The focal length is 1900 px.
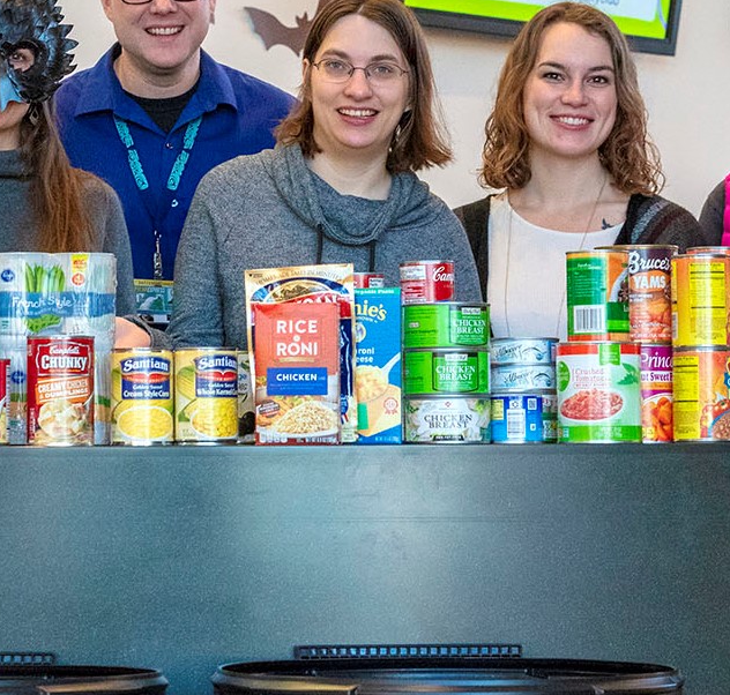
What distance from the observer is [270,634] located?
2.10m

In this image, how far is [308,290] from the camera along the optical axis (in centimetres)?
216

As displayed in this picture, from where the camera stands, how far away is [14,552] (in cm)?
207

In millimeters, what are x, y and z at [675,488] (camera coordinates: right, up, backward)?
(351, -161, -2180)

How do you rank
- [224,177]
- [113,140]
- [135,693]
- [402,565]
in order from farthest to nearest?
[113,140]
[224,177]
[402,565]
[135,693]

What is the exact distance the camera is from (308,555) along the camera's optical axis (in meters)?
2.11

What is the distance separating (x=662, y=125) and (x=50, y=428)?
10.9 ft

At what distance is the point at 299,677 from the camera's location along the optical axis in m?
1.80

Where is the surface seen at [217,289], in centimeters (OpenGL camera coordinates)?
(-22, 9, -280)

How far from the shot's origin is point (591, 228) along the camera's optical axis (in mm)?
3025

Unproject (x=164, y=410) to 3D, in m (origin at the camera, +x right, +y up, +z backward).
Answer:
(-0.23, -0.07, -2.15)

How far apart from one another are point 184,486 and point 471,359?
1.22ft

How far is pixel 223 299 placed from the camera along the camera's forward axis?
9.20 ft

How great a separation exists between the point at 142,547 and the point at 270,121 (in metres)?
1.75

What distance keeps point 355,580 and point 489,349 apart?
0.34 metres

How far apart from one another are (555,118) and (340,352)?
0.98 m

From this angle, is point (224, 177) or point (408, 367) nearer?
point (408, 367)

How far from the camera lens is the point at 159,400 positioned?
7.05 ft

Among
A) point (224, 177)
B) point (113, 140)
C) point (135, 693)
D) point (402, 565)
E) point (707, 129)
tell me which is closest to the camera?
point (135, 693)

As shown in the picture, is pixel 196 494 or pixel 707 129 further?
pixel 707 129

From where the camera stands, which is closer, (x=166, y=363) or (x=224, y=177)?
(x=166, y=363)

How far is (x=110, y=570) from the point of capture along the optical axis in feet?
6.83

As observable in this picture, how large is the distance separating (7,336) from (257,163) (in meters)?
0.76
